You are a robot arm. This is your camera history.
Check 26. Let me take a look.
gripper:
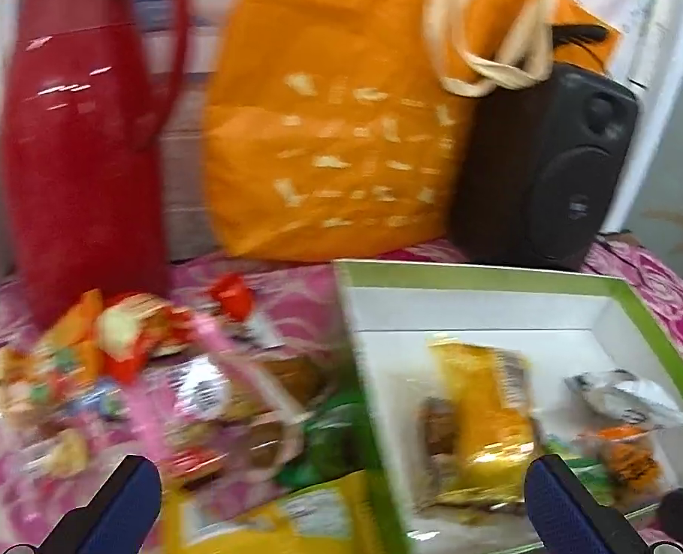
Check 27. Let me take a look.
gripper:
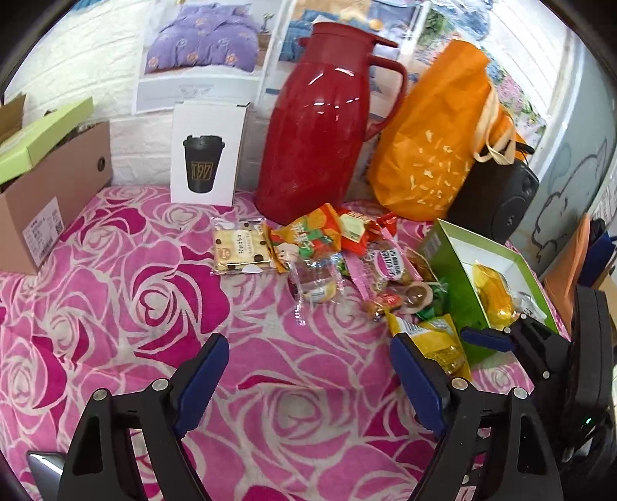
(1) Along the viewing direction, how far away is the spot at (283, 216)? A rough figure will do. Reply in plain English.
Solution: The camera is 324 millimetres from the spot at (283, 216).
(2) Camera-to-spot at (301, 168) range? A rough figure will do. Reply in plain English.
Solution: I'd estimate 285 millimetres.
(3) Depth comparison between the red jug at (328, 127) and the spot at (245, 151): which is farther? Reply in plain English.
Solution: The spot at (245, 151) is further.
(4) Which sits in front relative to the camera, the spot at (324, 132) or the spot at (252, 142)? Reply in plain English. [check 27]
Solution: That's the spot at (324, 132).
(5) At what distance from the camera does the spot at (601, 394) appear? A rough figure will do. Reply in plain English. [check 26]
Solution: About 289 millimetres from the camera.
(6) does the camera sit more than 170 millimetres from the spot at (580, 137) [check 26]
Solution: yes
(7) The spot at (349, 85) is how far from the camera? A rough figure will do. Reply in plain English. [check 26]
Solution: Roughly 338 millimetres.
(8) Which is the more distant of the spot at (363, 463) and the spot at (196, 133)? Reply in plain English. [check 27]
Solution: I'd go with the spot at (196, 133).
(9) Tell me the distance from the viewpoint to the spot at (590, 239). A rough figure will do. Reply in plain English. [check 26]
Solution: Estimated at 409 millimetres.
